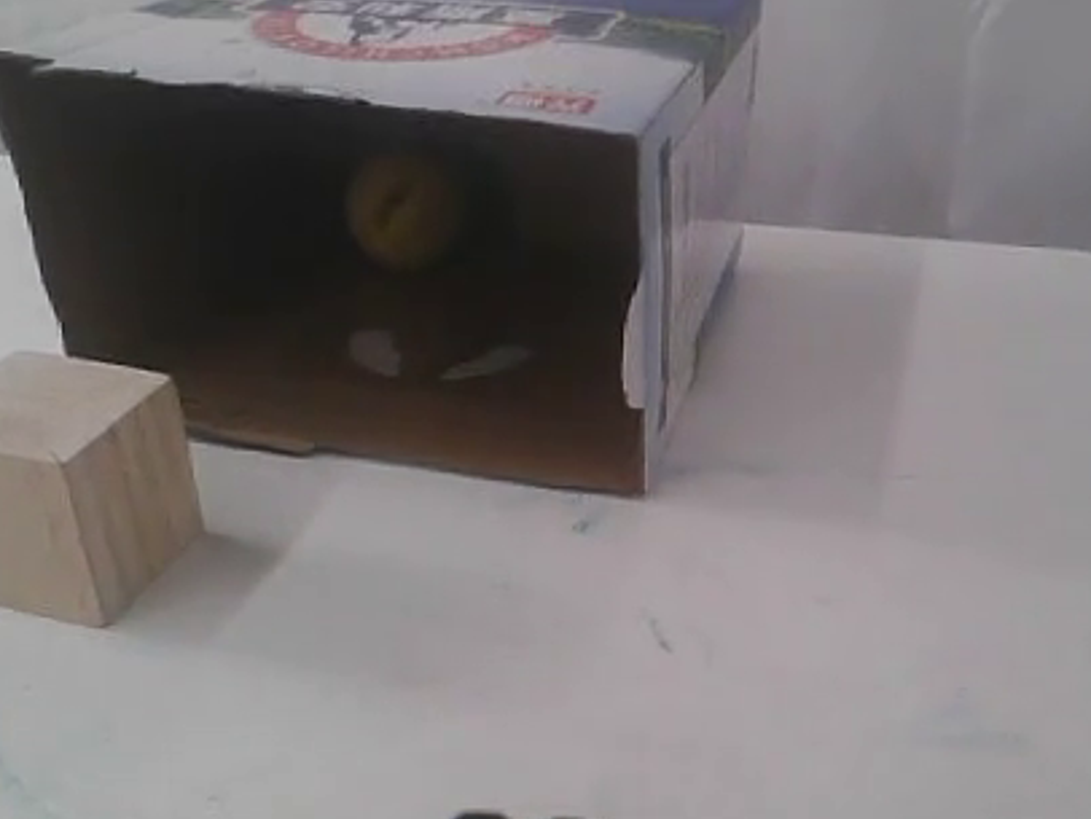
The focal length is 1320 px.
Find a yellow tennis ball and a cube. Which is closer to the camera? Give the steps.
Yellow tennis ball: pixel (407, 200), depth ≈ 61.3 cm
Cube: pixel (49, 473), depth ≈ 39.2 cm
Compare the depths: 39.2 < 61.3
Answer: cube
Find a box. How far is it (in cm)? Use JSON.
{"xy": [192, 138], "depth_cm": 56.4}
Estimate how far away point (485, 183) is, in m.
0.659
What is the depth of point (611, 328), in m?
0.597
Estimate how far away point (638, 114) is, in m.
0.420
